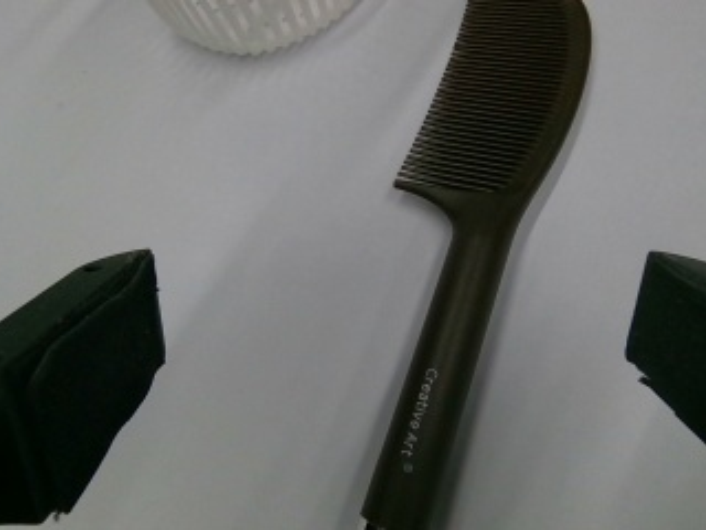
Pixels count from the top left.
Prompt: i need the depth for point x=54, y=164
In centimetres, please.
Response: around 20.8 centimetres

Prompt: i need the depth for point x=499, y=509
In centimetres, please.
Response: around 13.2 centimetres

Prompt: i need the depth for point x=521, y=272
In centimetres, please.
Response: around 15.4 centimetres

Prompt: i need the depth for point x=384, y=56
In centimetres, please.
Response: around 19.4 centimetres

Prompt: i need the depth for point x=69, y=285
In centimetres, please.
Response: around 7.7 centimetres

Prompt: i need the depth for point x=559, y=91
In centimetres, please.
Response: around 16.6 centimetres

